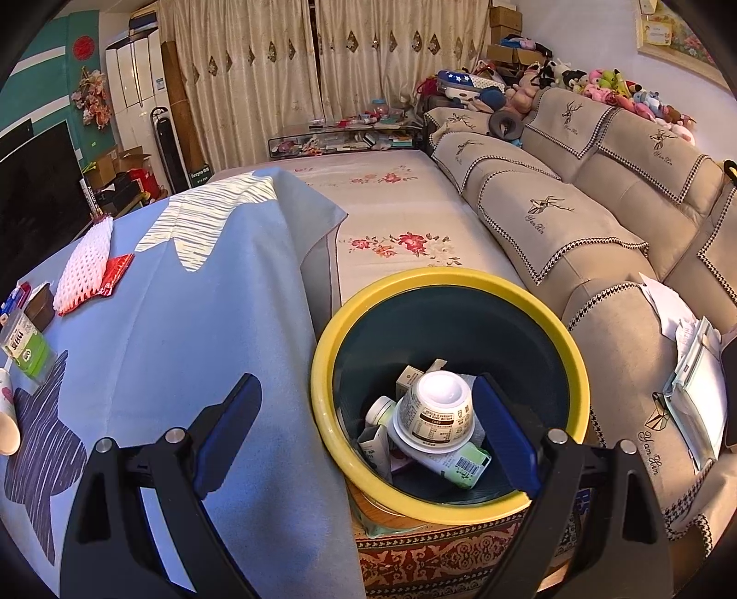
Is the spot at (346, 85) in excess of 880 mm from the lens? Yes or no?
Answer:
yes
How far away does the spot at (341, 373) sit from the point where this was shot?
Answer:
239 mm
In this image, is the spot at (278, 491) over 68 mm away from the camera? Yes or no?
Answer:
yes
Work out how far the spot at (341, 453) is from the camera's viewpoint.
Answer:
162 mm
